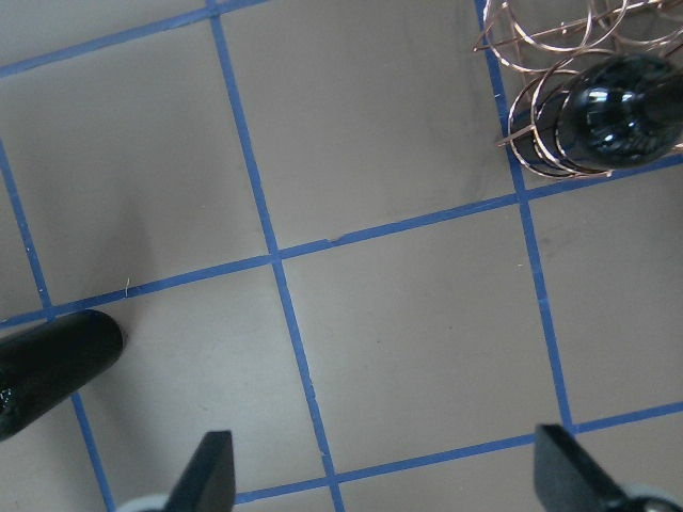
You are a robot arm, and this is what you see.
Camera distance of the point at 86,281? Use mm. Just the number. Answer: 498
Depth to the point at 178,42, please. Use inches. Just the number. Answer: 18.3
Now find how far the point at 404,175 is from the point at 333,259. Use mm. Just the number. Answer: 107
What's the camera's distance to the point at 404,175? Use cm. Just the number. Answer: 47.2
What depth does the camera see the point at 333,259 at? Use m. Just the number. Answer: 0.484
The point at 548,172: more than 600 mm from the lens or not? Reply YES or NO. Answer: NO
